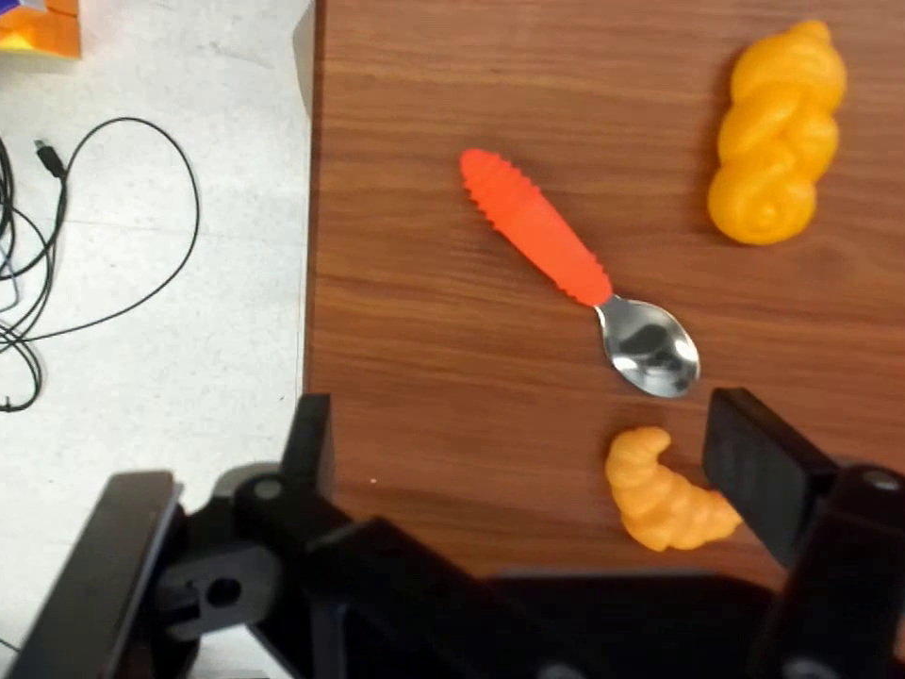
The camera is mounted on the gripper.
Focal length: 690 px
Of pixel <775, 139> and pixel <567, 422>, pixel <775, 139> is higher.
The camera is 300 mm above the table.
